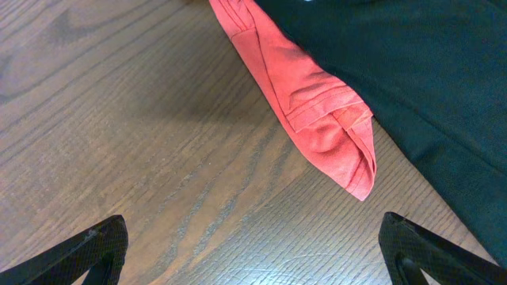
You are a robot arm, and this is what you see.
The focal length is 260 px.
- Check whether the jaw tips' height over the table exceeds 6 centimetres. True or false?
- true
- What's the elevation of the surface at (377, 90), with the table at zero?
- Its height is 1.6 centimetres.
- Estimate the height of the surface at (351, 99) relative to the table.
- Its height is 2.3 centimetres.
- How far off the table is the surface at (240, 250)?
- Its height is 0.0 centimetres.
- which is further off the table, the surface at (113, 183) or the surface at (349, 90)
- It's the surface at (349, 90).
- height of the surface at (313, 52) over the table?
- Its height is 1.6 centimetres.
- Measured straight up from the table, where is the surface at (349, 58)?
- Its height is 1.6 centimetres.
